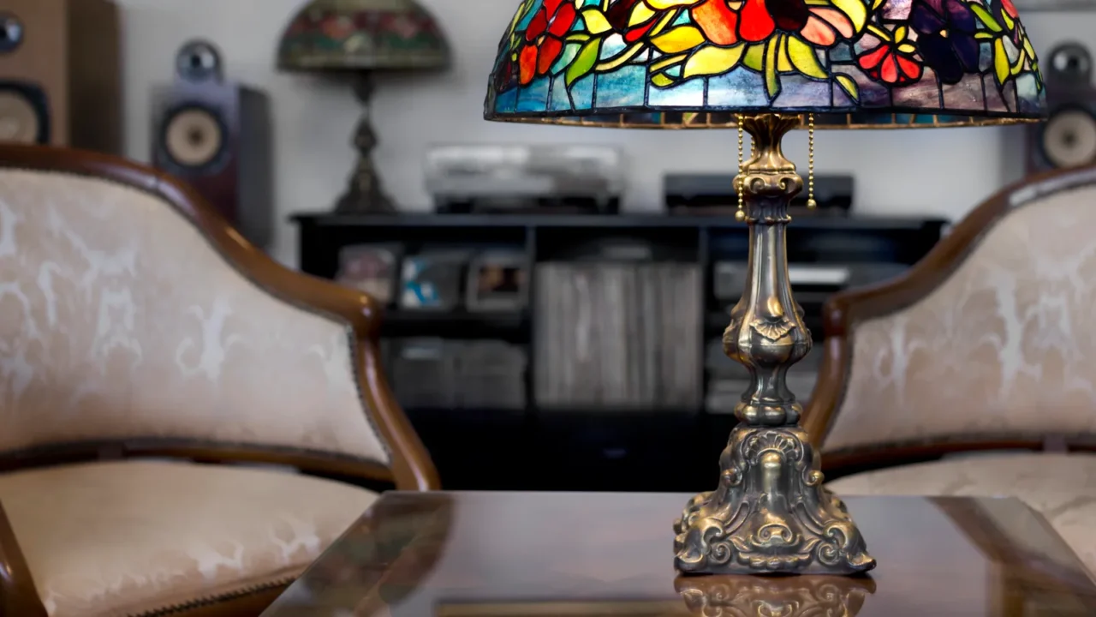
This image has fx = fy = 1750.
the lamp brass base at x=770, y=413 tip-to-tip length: 0.41m
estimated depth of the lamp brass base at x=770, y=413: 1.57m
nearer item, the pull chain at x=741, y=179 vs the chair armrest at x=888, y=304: The pull chain
